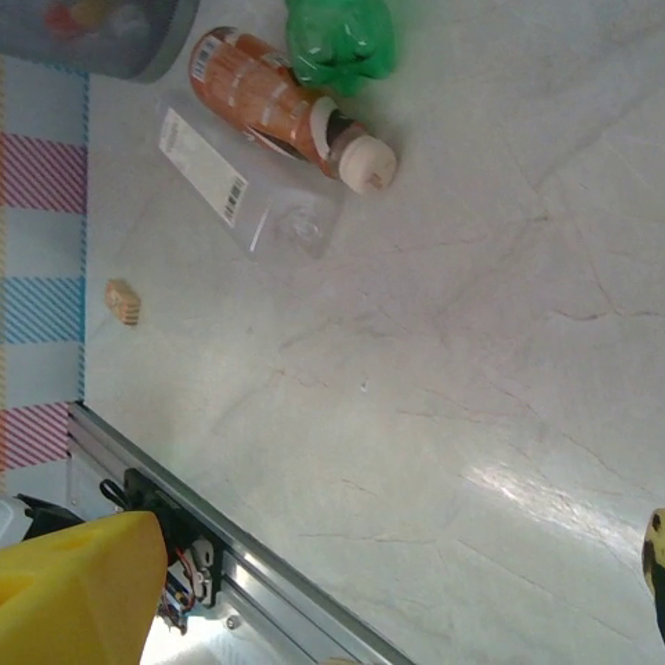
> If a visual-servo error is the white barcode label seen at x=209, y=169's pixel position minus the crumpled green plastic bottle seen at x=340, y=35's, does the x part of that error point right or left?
left
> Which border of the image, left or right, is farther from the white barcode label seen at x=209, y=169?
right
